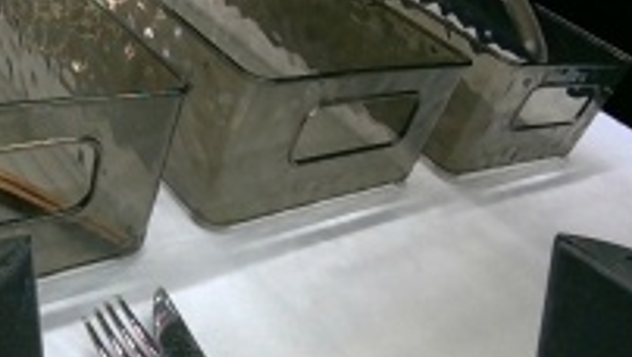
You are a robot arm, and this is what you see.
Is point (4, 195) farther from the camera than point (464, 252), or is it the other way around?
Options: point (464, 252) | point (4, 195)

point (464, 252)

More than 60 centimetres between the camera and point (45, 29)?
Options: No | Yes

No

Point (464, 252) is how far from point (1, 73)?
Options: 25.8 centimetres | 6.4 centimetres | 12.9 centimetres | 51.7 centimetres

25.8 centimetres

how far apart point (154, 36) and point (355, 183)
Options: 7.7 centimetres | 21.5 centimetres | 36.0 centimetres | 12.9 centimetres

12.9 centimetres

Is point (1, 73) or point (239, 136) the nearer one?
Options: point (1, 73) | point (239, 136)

point (239, 136)

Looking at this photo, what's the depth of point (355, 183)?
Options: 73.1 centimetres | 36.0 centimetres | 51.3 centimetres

36.0 centimetres

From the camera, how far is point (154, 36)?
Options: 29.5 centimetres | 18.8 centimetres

29.5 centimetres

